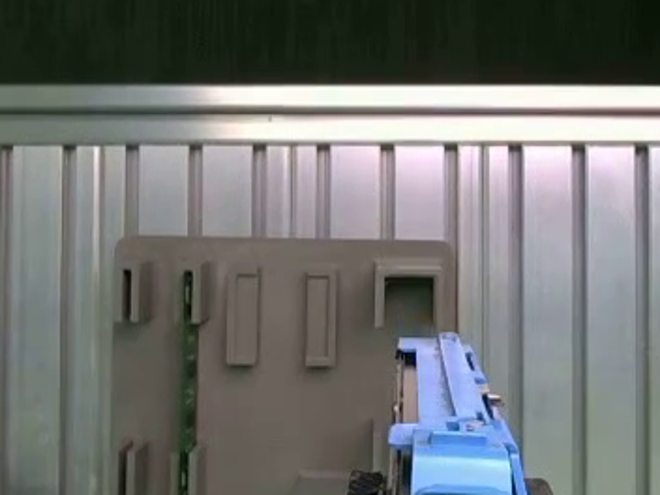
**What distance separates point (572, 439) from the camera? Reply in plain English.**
Maybe 46 cm.

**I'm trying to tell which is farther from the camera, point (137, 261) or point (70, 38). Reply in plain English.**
Probably point (70, 38).

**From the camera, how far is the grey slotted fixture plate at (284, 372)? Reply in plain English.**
Its depth is about 46 cm.

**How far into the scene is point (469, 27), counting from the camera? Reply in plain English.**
Somewhere near 126 cm.

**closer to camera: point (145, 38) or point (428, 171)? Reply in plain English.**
Should be point (428, 171).

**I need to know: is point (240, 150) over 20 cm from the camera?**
Yes.

